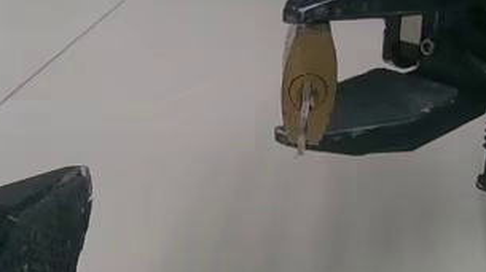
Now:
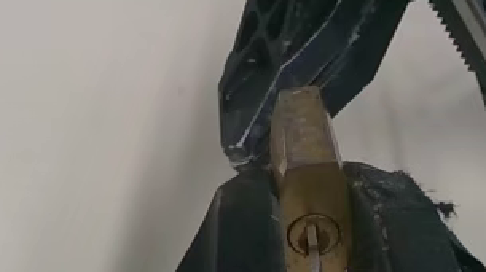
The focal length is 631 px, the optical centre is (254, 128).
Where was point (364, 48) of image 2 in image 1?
moved
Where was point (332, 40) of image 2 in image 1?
moved
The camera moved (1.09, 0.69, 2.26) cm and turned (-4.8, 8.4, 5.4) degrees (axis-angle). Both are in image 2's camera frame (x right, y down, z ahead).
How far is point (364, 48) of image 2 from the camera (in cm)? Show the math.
Same point in image 1: it moved, so can't triangulate
Estimated depth ~ 13.9 cm
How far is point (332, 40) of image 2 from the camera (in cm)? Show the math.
Same point in image 1: it moved, so can't triangulate
Estimated depth ~ 13.4 cm
